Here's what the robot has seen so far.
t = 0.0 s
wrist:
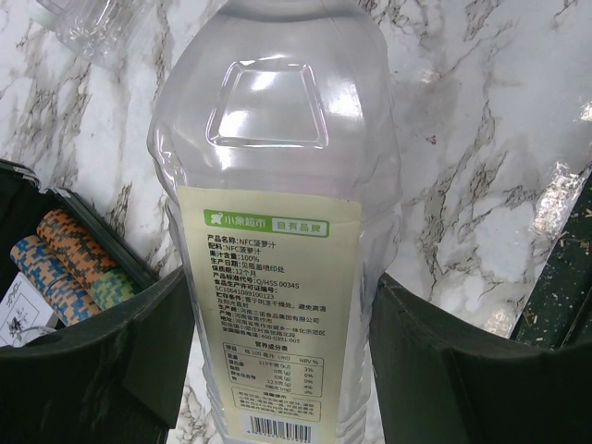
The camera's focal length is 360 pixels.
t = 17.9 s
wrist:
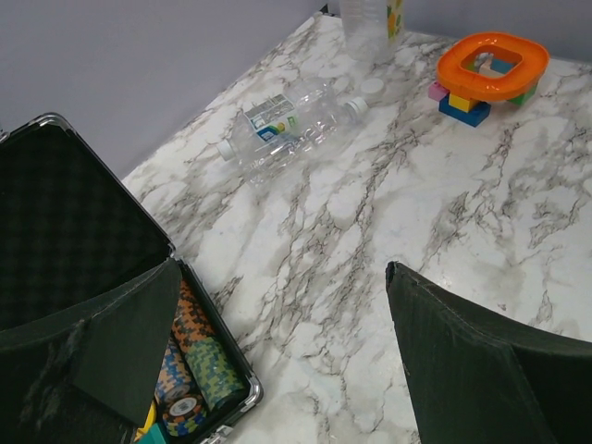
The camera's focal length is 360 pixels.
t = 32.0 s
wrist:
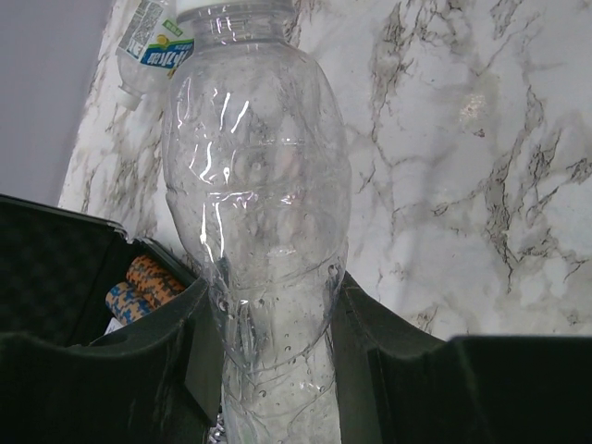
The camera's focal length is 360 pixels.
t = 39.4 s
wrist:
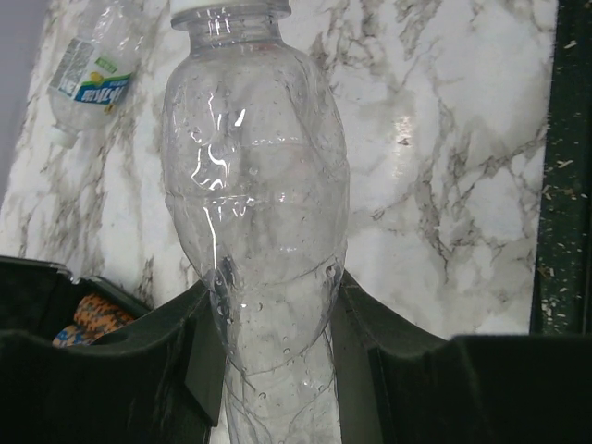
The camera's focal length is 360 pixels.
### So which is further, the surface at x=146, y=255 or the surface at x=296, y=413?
The surface at x=146, y=255

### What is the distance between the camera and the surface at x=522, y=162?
28.5 cm

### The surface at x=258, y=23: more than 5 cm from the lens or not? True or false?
True

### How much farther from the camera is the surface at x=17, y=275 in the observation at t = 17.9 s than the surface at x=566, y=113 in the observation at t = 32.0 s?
13.1 cm

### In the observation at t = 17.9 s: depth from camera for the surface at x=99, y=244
42.6 cm

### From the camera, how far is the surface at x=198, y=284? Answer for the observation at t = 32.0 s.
11.7 cm

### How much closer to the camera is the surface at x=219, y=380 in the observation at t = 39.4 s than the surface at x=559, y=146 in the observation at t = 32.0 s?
14.4 cm

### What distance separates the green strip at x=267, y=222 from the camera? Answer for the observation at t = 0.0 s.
9.8 cm

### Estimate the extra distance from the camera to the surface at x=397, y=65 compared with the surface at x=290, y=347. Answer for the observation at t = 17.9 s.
22.7 cm

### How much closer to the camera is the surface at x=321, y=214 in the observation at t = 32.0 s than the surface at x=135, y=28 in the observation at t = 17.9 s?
45.9 cm

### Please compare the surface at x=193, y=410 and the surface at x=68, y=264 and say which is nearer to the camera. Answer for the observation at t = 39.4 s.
The surface at x=193, y=410

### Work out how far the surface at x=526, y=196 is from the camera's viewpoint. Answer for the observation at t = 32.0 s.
27.0 cm

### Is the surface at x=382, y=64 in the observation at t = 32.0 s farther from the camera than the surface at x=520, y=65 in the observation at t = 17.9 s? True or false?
False

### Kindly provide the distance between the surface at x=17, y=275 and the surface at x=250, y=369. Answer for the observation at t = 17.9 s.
27.9 cm

